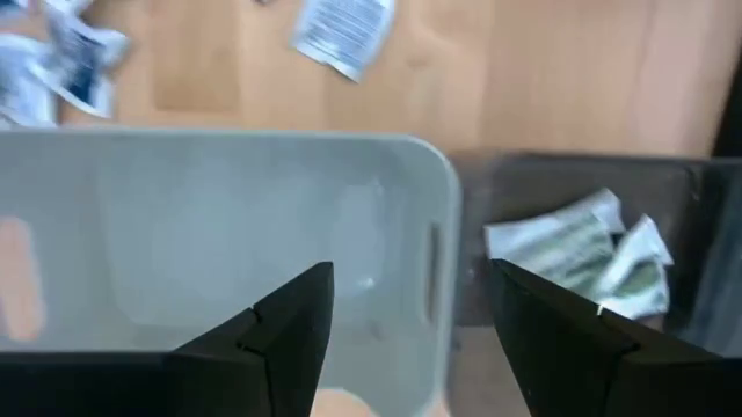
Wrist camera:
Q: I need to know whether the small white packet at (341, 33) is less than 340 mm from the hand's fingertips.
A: Yes
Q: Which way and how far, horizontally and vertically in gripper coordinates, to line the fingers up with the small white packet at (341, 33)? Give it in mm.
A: 28 mm to the left and 74 mm up
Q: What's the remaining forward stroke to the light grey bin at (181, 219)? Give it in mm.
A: 110 mm
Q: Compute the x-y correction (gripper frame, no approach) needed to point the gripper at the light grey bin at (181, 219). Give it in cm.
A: 12.4 cm to the left and 2.7 cm down
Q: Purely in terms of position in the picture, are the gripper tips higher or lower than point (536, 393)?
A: Higher
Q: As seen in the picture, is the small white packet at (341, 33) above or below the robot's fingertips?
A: Above
